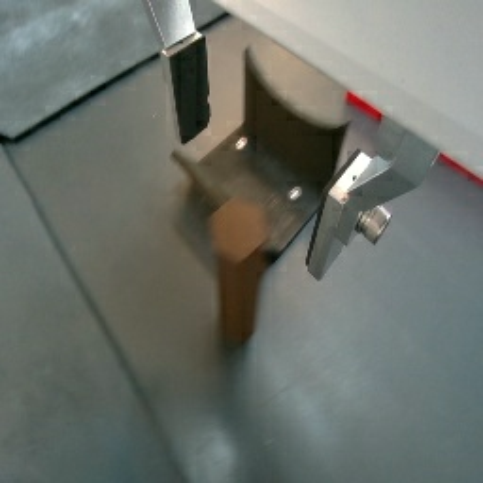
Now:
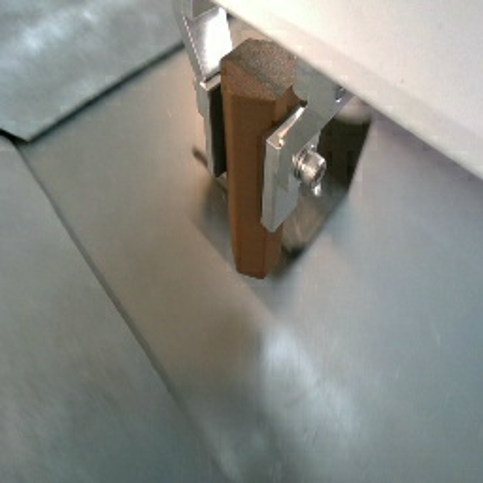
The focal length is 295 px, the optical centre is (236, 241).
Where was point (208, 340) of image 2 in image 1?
[179, 342]
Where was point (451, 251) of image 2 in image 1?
[429, 259]
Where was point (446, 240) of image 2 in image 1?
[424, 248]
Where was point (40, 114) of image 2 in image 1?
[26, 113]
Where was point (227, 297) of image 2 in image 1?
[201, 299]
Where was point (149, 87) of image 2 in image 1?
[137, 88]
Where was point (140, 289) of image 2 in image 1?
[116, 289]
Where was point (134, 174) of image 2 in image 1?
[117, 175]
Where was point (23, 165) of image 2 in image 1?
[7, 163]
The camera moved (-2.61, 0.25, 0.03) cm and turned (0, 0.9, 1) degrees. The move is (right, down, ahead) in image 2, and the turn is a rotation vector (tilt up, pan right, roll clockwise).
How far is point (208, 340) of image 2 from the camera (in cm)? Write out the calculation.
Match in image 1: (179, 342)
Lens distortion: small, but non-square pixels can throw off triangulation
Estimated depth ≈ 24.0 cm
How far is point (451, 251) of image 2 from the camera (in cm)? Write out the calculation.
Match in image 1: (429, 259)
Lens distortion: small
With the camera's turn undone = (429, 259) rotated by (0, -0.9, -1) degrees = (423, 256)
Parallax in x = 423 - 451 = -28 px
Pixels from centre = 423 - 236 = 187 px
Depth = (focal length * move right - pixels from centre * move ahead) / parallax = (295 * (-2.61) - 187 * 0.03) / (-28) = (-769.95 - 5.61) / (-28) = -775.56 / (-28) = 27.7 cm
